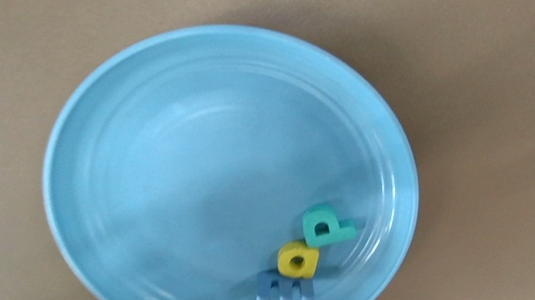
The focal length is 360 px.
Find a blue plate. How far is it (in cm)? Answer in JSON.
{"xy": [175, 155], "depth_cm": 19.7}
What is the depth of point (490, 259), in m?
0.243
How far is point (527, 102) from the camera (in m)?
0.197
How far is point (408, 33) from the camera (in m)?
0.179
